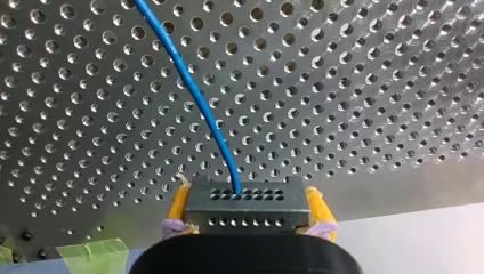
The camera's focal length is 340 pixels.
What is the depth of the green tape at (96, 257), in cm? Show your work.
Real size ≈ 6.8 cm
Edge pixels: (62, 256), (127, 256)
Size in pixels = 127 - 62 = 65 px
Depth = focal length × real size / size in pixels = 340 × 6.8 / 65 = 35.6 cm
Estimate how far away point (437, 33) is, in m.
0.243
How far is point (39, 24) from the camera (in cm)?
22.6
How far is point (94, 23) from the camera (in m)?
0.227
